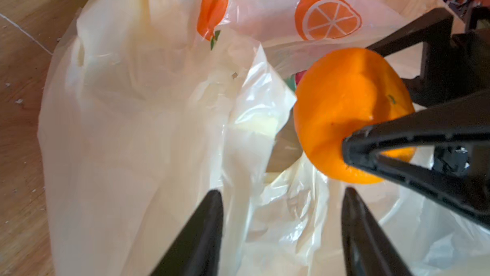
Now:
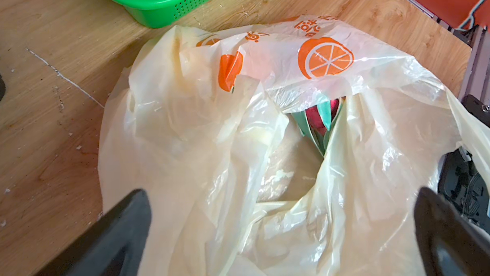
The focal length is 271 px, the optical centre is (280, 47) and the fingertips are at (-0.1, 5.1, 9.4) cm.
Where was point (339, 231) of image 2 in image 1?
[322, 210]
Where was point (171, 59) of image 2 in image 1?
[137, 1]
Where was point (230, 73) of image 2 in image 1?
[212, 20]
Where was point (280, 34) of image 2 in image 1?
out of view
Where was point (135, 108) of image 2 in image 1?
[85, 61]
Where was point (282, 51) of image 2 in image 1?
[277, 2]
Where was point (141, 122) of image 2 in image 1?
[91, 79]
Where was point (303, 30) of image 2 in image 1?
out of view
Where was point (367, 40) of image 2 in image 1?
[378, 5]
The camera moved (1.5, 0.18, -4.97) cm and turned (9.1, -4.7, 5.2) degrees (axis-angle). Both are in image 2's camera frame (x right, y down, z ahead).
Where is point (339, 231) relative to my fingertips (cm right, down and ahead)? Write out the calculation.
Match in image 1: (322, 210)
Lens distortion: small
Corrected for the turn = (322, 210) rotated by (-9.1, 4.7, -5.2) degrees = (371, 273)
Shift in y = 273 - 231 = 42 px
Pixels from centre = 273 - 47 = 226 px
Depth = (focal length * move down - pixels from centre * move ahead) / shift = (271 * 0.18 - 226 * (-4.97)) / 42 = (48.78 - (-1123.22)) / 42 = 1172 / 42 = 27.9 cm
Right of the camera ~ 6.1 cm
Down from the camera ~ 17.7 cm
From the fingertips = (right, down, depth) - fingertips = (6.1, 17.7, 27.9) - (-0.1, 5.1, 9.4) = (6.2, 12.6, 18.5) cm
If I closed now, would that point be between the fingertips? no
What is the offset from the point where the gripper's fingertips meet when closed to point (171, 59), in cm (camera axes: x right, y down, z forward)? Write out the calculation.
Match in image 1: (137, 1)
Lens distortion: small
Corrected for the turn = (137, 1) rotated by (-9.1, 4.7, -5.2) degrees = (164, 57)
Shift in x = 164 - 171 = -7 px, too small to triangulate
Estimated depth ~ 29.0 cm
Right of the camera = (x - centre x) * depth / focal length = (171 - 280) * 29.0 / 271 = -11.7 cm
Down from the camera = (y - centre y) * depth / focal length = (59 - 47) * 29.0 / 271 = 1.3 cm
From the fingertips = (right, down, depth) - fingertips = (-11.7, 1.3, 29.0) - (-0.1, 5.1, 9.4) = (-11.6, -3.8, 19.6) cm
If I closed now, would that point be between the fingertips? no
